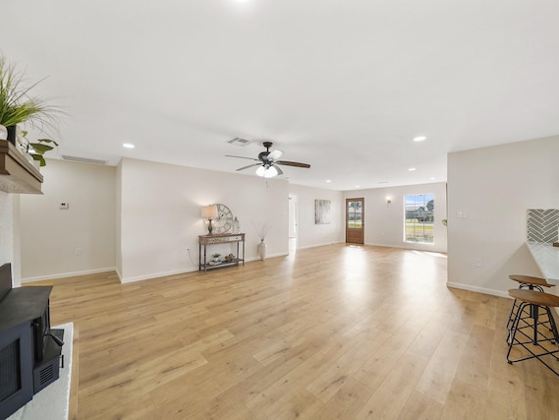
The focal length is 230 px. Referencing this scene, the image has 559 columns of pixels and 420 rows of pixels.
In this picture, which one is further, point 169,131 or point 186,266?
point 186,266

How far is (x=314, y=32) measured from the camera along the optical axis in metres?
1.39

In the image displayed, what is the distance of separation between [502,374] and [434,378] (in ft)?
2.05

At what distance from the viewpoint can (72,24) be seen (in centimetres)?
140

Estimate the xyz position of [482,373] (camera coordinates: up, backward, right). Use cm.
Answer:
(-143, -193, 179)

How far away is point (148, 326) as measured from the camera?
9.54ft

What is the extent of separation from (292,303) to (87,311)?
2888 mm

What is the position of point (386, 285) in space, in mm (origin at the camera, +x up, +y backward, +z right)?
(-1437, -4254, 2051)

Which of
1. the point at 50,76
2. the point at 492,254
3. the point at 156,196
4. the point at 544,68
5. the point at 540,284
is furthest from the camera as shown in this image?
the point at 156,196

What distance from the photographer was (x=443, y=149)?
3783mm

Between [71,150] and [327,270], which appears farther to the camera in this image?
[327,270]

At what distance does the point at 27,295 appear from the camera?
181cm

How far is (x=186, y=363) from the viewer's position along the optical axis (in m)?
2.19

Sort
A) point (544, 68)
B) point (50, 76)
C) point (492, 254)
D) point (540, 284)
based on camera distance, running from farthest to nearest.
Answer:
1. point (492, 254)
2. point (540, 284)
3. point (50, 76)
4. point (544, 68)

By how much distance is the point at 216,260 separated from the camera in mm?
5822

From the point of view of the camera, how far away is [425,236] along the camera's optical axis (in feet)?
26.8

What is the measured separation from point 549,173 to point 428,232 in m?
5.34

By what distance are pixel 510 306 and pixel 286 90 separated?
433cm

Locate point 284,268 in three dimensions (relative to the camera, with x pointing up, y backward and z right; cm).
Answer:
(-146, -576, 15)

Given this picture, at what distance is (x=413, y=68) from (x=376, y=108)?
2.23ft

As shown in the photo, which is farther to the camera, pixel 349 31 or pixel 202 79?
pixel 202 79

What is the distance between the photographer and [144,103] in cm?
239

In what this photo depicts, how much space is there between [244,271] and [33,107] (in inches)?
181
